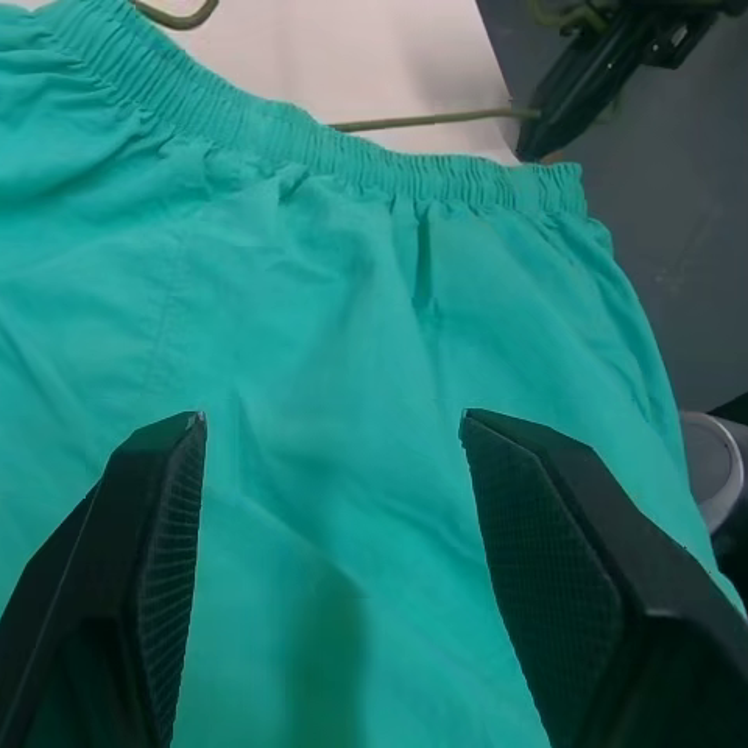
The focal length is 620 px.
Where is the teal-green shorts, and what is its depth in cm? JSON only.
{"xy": [61, 242], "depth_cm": 19.2}
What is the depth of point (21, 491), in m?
0.14
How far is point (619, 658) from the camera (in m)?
0.06
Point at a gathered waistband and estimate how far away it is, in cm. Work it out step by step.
Location: (127, 53)
Endpoints: (48, 29), (550, 211)
Span in the image = sqrt((550 - 48)**2 + (211 - 29)**2) = 534 px
True span ~ 20.8 cm
Distance = focal length * true span / span in the image = 620 * 20.8 / 534 = 24.1 cm
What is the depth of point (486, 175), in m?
0.25
